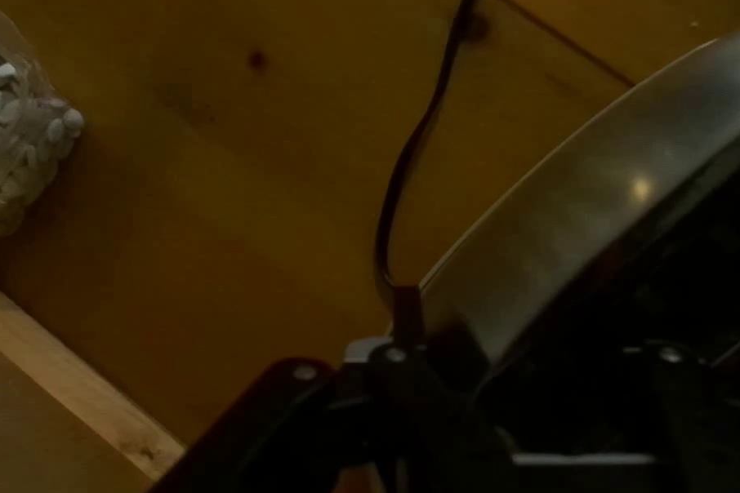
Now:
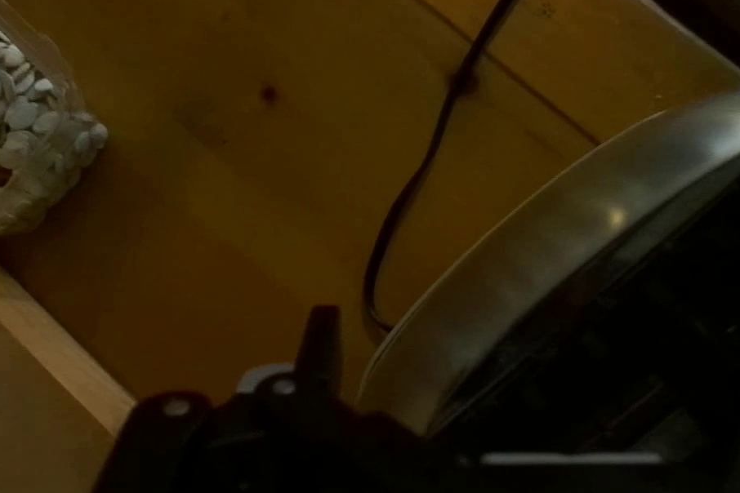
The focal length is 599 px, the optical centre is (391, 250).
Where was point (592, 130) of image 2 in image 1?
[621, 69]
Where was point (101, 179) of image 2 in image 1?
[81, 170]
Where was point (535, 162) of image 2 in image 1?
[559, 111]
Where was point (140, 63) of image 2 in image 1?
[111, 38]
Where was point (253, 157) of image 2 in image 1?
[245, 133]
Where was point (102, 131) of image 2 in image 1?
[76, 117]
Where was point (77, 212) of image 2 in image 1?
[58, 209]
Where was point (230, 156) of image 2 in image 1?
[220, 133]
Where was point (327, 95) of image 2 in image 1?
[320, 56]
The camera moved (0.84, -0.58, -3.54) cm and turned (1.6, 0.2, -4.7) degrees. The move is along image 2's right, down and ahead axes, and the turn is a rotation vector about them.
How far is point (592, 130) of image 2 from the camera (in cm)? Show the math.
In image 1: (621, 69)
Lens distortion: small
With the camera's turn undone = (621, 69) rotated by (-1.6, -0.2, 4.7) degrees = (630, 106)
Disparity in x = 630 - 592 = 38 px
Pixels from centre = 630 - 391 = 239 px
Depth = (focal length * move right - pixels from centre * move ahead) / disparity = (599 * 0.84 - 239 * (-3.54)) / 38 = (503.16 - (-846.06)) / 38 = 1349.22 / 38 = 35.5 cm
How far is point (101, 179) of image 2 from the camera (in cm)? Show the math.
In image 1: (81, 170)
Lens distortion: small
With the camera's turn undone = (81, 170) rotated by (-1.6, -0.2, 4.7) degrees = (86, 162)
Disparity in y = 162 - 179 = -17 px
Pixels from centre = 162 - 250 = -88 px
Depth = (focal length * move down - pixels from centre * move ahead) / disparity = (599 * (-0.58) - (-88) * (-3.54)) / (-17) = (-347.42 - 311.52) / (-17) = -658.94 / (-17) = 38.8 cm
